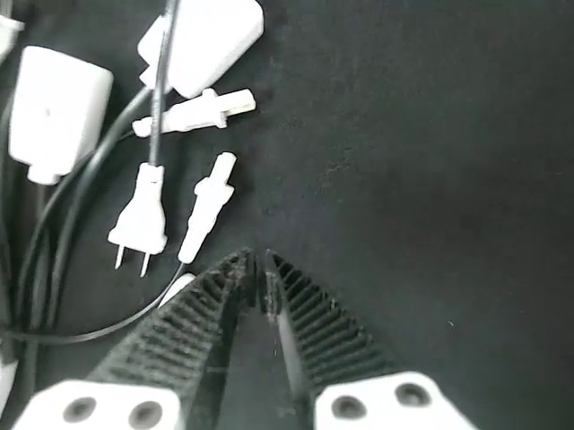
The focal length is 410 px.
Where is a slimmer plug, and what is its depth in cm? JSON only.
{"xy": [207, 202], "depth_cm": 17.8}
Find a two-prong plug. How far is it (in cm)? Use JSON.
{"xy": [139, 219], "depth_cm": 17.9}
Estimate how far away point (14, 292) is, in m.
0.196
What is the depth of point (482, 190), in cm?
19.2
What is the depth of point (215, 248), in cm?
19.5
